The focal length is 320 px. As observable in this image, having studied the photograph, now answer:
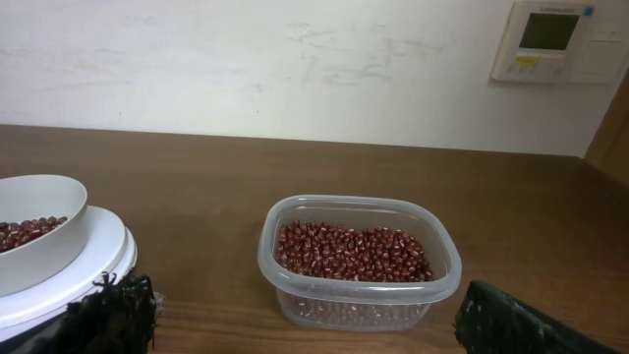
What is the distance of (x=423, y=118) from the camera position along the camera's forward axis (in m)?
0.607

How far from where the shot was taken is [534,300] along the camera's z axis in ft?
1.028

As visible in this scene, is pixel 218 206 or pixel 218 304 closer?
pixel 218 304

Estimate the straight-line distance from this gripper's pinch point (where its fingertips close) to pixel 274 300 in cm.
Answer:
21.8

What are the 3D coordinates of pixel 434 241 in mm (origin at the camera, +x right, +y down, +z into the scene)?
(109, 57, 281)

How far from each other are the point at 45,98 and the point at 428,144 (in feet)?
2.402

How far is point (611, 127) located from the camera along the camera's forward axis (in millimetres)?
589

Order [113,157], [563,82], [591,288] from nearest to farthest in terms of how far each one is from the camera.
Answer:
[591,288], [113,157], [563,82]

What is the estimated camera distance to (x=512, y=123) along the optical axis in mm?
611

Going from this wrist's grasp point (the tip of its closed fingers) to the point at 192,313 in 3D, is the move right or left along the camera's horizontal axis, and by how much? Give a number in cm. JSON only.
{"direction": "left", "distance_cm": 10.5}

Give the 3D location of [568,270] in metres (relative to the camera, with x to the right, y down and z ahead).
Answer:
(0.287, 0.105, 0.353)

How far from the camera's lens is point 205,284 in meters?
0.307

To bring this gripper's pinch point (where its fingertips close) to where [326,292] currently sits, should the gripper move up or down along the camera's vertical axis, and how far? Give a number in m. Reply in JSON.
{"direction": "down", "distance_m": 0.046}

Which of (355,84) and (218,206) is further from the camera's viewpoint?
(355,84)

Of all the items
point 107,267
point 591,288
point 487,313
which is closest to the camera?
point 487,313

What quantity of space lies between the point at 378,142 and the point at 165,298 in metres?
0.468

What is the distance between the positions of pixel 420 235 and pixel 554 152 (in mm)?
528

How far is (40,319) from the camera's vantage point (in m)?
0.235

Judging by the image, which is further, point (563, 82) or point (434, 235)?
point (563, 82)

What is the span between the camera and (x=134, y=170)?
19.14 inches

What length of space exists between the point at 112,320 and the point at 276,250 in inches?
7.87

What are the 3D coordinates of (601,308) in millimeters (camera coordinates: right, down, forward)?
(284, 129, 310)

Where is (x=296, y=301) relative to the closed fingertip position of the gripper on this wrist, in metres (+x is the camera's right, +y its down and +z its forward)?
(-0.012, 0.061, 0.151)

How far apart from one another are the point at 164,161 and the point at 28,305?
0.309 metres

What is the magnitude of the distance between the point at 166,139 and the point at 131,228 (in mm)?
263

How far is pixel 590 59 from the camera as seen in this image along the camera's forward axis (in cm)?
54.4

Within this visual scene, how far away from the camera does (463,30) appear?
0.529 m
